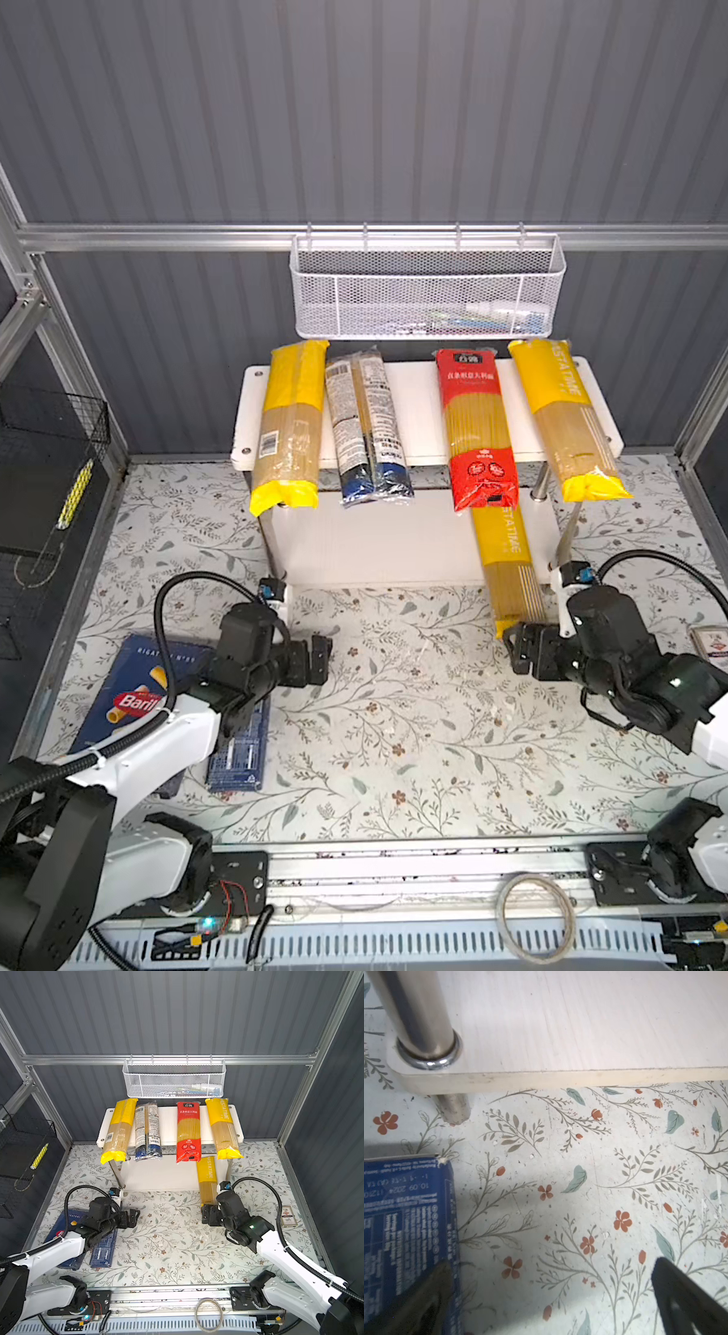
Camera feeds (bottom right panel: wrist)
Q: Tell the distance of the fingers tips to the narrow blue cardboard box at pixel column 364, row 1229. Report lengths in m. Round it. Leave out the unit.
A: 0.09
